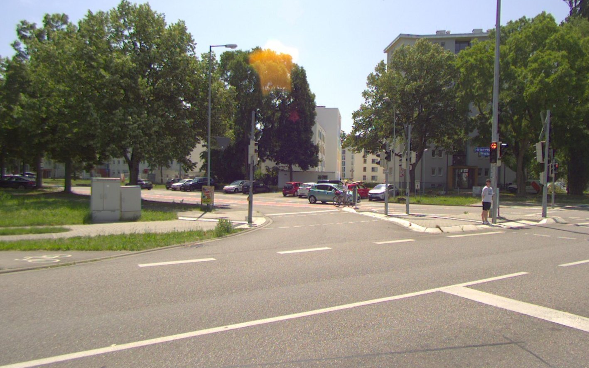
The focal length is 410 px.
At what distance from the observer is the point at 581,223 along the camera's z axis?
49.6 ft

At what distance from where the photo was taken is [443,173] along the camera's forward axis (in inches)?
2491

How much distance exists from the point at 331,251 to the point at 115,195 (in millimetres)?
10909

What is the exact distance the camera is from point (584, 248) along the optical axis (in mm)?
9386

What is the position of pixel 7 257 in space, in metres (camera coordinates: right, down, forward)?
(-5.58, 1.37, 7.97)

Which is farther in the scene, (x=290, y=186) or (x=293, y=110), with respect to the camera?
(x=293, y=110)

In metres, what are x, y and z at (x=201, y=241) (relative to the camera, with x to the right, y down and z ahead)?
(-2.38, 1.42, 10.46)

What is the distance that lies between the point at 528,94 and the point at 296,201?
21.0 meters

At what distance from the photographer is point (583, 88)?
131 ft

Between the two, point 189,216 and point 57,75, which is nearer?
point 189,216

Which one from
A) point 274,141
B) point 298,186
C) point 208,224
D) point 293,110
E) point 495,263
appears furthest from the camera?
point 274,141

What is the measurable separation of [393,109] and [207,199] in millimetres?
33455

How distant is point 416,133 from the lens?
160ft

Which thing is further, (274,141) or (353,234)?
(274,141)

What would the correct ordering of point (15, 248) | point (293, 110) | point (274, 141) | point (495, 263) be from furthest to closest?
point (274, 141)
point (293, 110)
point (15, 248)
point (495, 263)

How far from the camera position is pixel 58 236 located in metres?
10.5

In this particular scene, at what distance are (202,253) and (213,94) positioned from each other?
57.9 ft

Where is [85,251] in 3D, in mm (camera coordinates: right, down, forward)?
(-4444, 1384, 8699)

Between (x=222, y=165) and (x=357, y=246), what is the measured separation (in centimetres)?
6265

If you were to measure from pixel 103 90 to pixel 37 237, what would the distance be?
47.9ft

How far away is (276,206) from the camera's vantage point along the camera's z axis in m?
24.5

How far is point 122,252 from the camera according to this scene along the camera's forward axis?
8.70 m

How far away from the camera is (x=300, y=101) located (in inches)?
2528
